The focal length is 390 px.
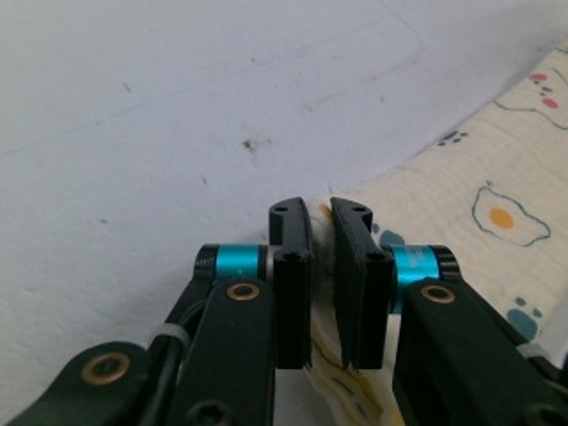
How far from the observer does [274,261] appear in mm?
80

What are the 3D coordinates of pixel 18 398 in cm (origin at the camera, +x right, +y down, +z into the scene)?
(-6.8, 4.7, 9.6)

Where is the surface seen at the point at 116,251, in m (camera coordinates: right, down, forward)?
(-0.054, 0.012, 0.124)

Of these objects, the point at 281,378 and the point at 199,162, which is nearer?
the point at 281,378

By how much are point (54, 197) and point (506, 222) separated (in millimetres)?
172

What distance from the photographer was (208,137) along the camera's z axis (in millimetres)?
160

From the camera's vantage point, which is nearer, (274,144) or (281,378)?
(281,378)

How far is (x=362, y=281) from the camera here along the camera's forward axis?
78 mm

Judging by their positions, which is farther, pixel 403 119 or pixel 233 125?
pixel 403 119

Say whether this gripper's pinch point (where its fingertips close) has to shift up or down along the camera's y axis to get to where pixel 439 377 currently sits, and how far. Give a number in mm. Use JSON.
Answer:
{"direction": "down", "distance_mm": 17}

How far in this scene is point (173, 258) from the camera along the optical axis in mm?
128

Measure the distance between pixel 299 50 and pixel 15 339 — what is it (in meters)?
0.183

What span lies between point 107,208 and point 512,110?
200 mm

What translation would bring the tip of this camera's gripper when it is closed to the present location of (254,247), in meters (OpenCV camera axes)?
(-0.015, 0.000, -0.027)

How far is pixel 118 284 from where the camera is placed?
0.118 meters

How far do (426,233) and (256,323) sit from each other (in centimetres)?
10.2

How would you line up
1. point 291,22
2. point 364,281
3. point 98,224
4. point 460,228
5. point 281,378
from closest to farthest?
point 364,281 → point 281,378 → point 98,224 → point 460,228 → point 291,22

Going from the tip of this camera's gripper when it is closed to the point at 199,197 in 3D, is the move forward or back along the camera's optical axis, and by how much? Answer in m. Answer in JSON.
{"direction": "forward", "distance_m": 0.030}

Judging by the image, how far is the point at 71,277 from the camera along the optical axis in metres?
0.115

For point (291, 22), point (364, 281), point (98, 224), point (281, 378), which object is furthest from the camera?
point (291, 22)

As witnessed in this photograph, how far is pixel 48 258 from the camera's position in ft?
0.383

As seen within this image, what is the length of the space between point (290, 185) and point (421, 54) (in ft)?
0.495

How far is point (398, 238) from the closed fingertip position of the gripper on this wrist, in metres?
0.042

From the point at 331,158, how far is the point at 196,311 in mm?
115

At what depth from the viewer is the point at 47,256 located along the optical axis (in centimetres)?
11.7

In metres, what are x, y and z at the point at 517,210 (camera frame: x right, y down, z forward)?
(0.100, -0.001, 0.165)

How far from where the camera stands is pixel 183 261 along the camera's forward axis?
0.128 meters
